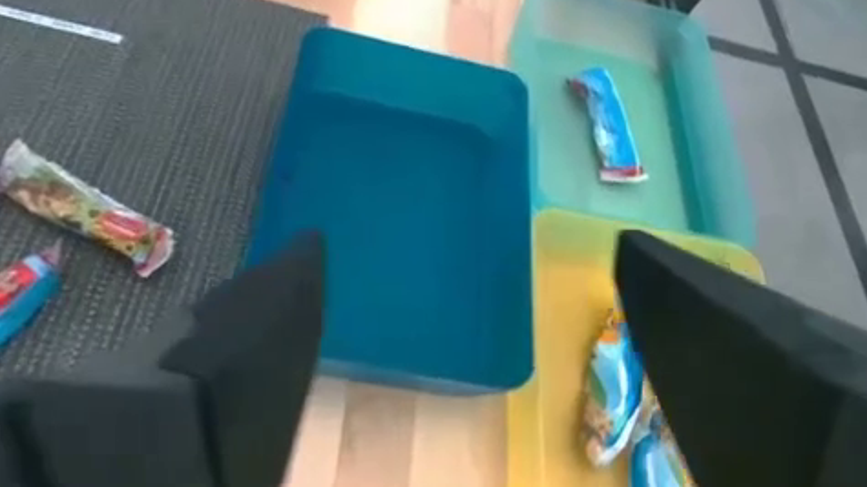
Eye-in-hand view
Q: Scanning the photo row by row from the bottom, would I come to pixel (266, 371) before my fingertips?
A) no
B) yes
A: B
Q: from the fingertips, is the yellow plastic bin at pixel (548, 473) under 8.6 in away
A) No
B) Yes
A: A
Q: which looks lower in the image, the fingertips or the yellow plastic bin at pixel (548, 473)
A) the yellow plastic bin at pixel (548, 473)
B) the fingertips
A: A
